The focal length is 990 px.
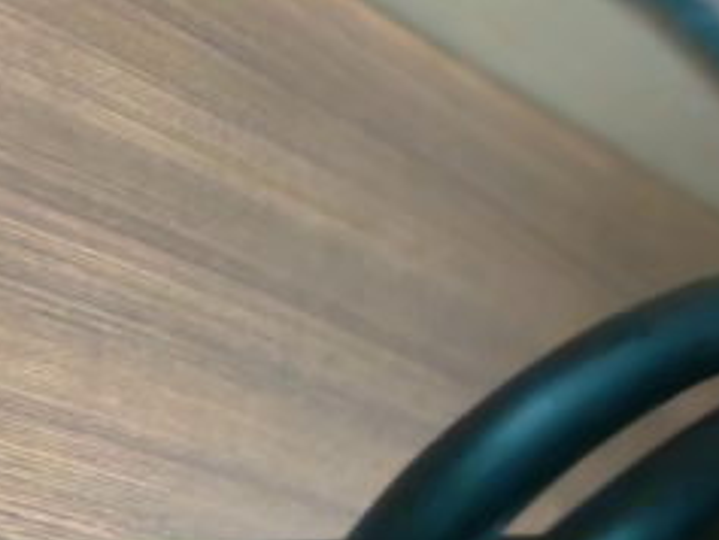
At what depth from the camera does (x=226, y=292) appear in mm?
502

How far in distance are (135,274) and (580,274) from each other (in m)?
0.346

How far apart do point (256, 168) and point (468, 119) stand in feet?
0.633

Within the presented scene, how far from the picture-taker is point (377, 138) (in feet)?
2.016

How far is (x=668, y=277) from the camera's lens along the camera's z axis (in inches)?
30.21

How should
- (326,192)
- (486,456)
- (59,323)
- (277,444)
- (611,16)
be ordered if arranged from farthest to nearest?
(611,16), (326,192), (277,444), (59,323), (486,456)

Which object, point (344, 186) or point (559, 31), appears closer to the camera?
point (344, 186)

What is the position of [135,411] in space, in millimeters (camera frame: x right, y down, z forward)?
(-105, 65, 449)

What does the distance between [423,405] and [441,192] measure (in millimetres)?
146

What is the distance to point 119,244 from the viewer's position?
47.2cm

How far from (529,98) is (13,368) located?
1.465ft

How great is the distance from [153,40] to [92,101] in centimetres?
5.9

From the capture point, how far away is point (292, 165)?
56.1 centimetres

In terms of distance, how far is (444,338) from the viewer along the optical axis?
593 millimetres

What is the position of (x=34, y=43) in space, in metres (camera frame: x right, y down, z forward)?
(-0.163, -0.113, 0.479)

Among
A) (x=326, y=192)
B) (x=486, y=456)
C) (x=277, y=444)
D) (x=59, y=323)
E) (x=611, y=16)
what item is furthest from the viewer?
(x=611, y=16)

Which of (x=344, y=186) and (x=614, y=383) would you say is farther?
(x=344, y=186)

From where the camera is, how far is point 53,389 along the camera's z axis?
42.6cm

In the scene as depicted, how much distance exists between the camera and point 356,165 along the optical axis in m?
0.594

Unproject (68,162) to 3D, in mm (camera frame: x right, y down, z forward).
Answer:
(-143, -53, 470)

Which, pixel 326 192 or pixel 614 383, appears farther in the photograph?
pixel 326 192

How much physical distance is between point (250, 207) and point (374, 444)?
0.144m

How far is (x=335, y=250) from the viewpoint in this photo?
0.560m
